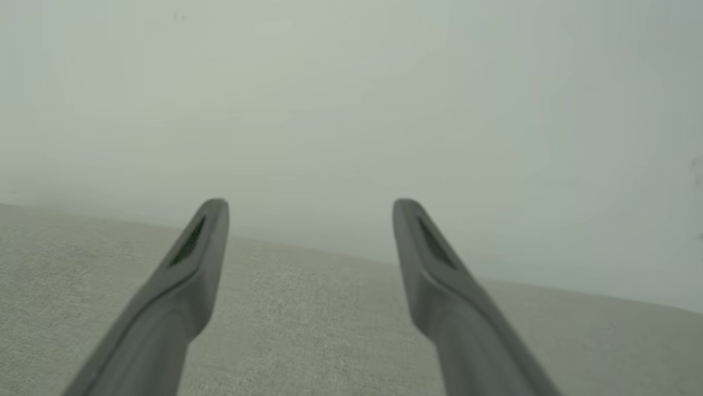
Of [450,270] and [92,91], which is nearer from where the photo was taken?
[450,270]

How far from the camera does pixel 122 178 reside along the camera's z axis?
655 millimetres

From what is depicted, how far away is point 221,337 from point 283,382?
0.213 feet

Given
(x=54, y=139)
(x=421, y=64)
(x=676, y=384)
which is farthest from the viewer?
(x=54, y=139)

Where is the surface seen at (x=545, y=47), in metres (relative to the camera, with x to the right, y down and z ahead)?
(0.237, -0.186, 0.526)

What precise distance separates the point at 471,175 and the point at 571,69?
6.89 inches

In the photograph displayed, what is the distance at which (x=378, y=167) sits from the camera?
23.58 inches

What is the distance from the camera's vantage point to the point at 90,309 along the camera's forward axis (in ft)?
1.062

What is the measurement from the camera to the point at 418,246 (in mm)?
90

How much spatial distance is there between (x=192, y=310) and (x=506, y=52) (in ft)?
1.789

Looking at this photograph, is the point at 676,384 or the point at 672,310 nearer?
the point at 676,384

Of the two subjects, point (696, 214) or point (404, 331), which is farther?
point (696, 214)

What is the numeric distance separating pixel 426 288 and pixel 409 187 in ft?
1.721

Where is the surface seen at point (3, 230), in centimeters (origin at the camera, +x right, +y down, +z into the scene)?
(-40.9, 3.9, 44.0)

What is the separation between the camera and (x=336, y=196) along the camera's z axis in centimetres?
62.0

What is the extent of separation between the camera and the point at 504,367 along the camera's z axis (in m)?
0.068

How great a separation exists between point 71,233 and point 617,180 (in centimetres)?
68.5

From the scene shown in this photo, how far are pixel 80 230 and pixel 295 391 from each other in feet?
1.163

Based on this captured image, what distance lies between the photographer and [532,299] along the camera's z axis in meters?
0.429

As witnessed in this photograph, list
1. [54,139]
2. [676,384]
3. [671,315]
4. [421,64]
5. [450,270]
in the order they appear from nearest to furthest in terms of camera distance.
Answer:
[450,270]
[676,384]
[671,315]
[421,64]
[54,139]

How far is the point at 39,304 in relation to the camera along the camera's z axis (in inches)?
12.61

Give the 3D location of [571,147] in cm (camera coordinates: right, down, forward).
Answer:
(28.2, -6.5, 56.3)

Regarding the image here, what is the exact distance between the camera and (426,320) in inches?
3.36
